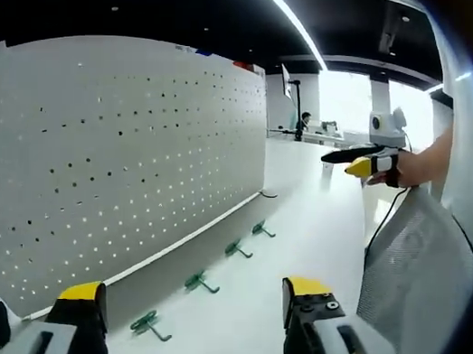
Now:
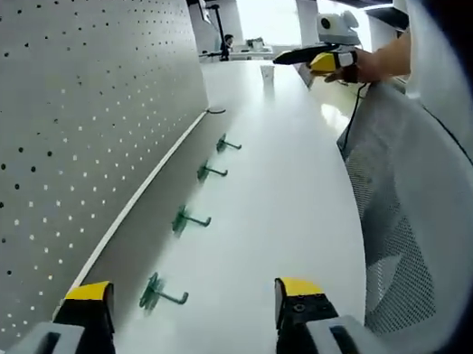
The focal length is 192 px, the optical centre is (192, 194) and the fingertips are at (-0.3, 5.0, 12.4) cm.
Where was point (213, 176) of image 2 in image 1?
[239, 255]
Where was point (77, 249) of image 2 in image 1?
[104, 267]
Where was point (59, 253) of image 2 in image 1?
[89, 262]
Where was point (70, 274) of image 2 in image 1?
[89, 281]
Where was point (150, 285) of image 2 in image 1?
[146, 318]
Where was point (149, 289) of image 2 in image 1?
[143, 320]
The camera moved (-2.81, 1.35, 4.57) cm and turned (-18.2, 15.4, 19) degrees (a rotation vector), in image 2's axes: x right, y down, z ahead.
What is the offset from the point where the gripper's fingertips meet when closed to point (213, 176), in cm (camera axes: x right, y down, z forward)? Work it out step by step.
Match in image 1: (239, 255)
Lens distortion: too large to triangulate
Depth ≈ 31.7 cm
Right of the camera = (x - centre x) · depth / focal length = (213 - 192) · 31.7 / 192 = 3.5 cm
Down from the camera = (y - centre y) · depth / focal length = (176 - 194) · 31.7 / 192 = -3.0 cm
From the fingertips = (right, down, depth) - fingertips = (3.5, -3.0, 31.7) - (-0.3, 5.0, 12.4) = (3.8, -8.0, 19.3) cm
Between the fingers? no
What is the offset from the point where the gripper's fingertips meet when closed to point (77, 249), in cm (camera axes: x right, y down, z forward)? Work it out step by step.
Match in image 1: (104, 267)
Lens distortion: too large to triangulate
Depth ≈ 21.0 cm
Right of the camera ≈ -15.1 cm
Down from the camera ≈ 7.2 cm
From the fingertips = (right, down, depth) - fingertips = (-15.1, 7.2, 21.0) - (-0.3, 5.0, 12.4) = (-14.8, 2.2, 8.6) cm
Between the fingers? no
